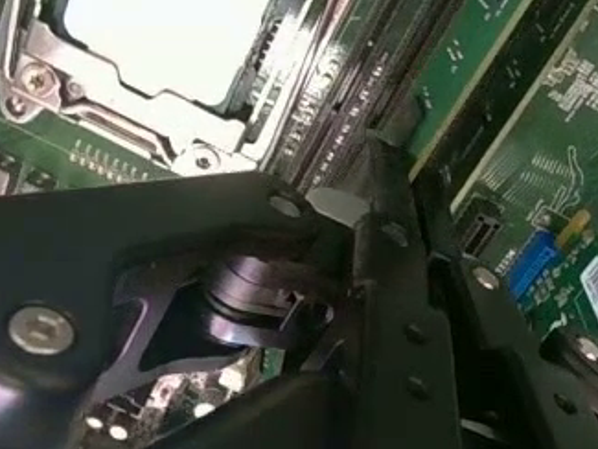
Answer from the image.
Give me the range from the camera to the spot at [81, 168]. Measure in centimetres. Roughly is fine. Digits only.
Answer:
20
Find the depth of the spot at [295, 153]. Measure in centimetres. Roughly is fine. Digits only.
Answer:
19
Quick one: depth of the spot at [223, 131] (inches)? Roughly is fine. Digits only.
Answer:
7
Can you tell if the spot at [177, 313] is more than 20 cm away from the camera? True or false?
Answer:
False
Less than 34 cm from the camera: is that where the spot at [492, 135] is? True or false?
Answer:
True
